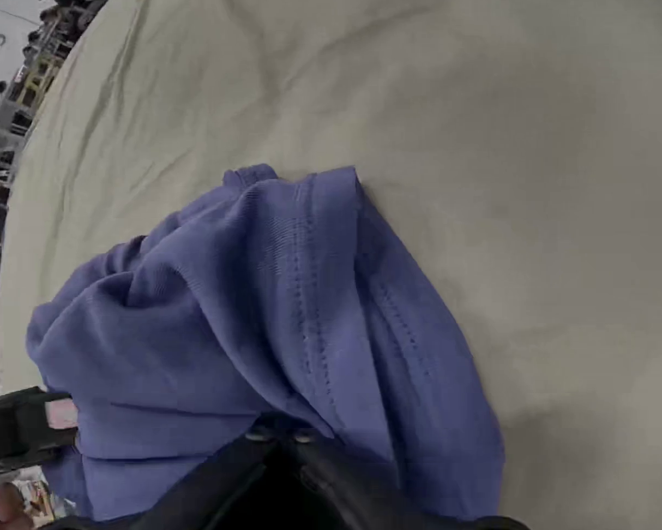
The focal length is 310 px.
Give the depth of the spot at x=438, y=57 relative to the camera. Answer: 10.6 cm.
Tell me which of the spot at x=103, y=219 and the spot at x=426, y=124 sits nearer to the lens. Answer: The spot at x=426, y=124.
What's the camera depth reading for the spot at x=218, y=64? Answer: 16.5 cm.
